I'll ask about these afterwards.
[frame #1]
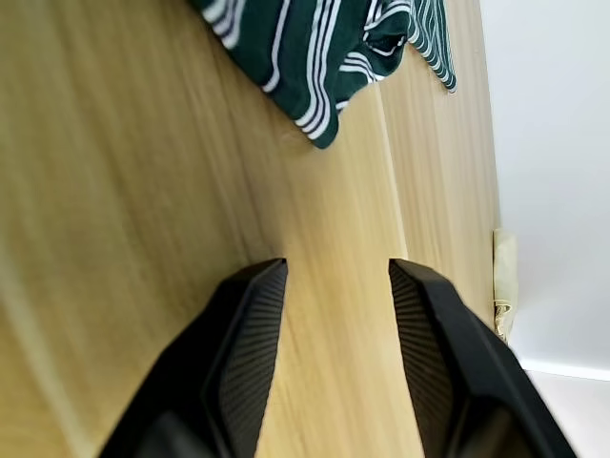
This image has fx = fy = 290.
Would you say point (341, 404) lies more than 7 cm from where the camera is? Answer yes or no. yes
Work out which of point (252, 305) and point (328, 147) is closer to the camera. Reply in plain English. Between point (252, 305) and point (328, 147), the lens is nearest to point (252, 305).
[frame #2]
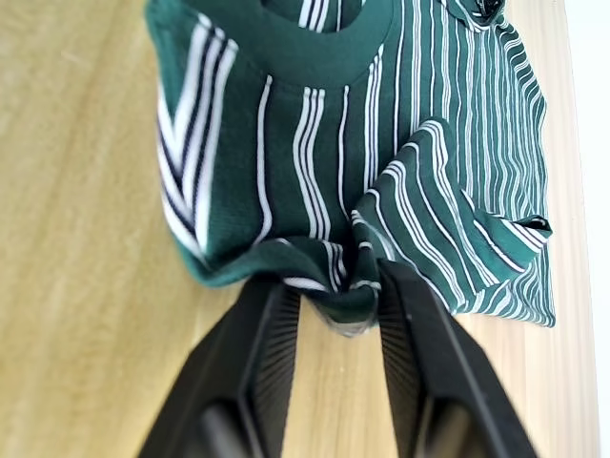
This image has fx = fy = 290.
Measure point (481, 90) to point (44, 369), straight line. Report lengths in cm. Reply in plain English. Straight-line distance, point (481, 90) to point (44, 369): 32.7 cm.
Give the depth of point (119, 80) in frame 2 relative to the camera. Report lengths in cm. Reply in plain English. The estimated depth of point (119, 80) in frame 2 from the camera is 9.8 cm.
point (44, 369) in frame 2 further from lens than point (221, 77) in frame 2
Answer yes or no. no
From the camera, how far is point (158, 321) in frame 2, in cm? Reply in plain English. Point (158, 321) in frame 2 has a depth from the camera of 9.9 cm.
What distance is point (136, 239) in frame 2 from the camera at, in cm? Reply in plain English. The range from the camera to point (136, 239) in frame 2 is 9.7 cm.
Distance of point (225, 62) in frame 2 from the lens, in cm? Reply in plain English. From the lens, point (225, 62) in frame 2 is about 10.6 cm away.
